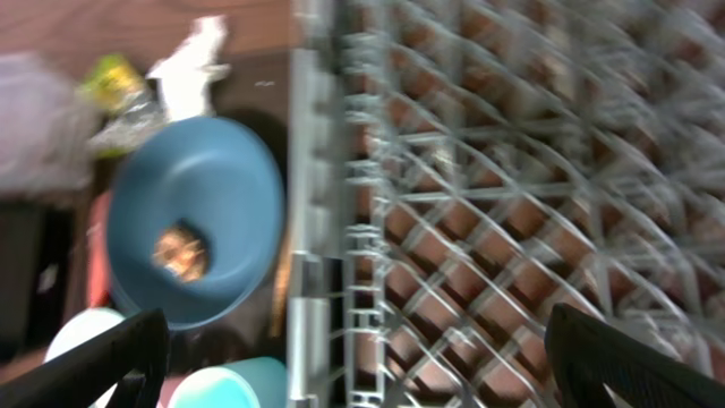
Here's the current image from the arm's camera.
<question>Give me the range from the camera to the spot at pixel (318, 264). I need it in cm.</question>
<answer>I'd estimate 27.5 cm.</answer>
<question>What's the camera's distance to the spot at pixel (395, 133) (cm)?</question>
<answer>Maybe 34.7 cm.</answer>
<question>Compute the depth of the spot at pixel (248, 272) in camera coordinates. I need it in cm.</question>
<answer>The depth is 36.5 cm.</answer>
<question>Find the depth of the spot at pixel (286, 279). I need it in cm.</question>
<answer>Roughly 35.8 cm from the viewpoint.</answer>
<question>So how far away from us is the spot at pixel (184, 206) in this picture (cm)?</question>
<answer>Approximately 40.2 cm.</answer>
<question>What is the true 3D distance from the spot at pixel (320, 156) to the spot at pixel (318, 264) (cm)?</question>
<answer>Best guess: 8.4 cm.</answer>
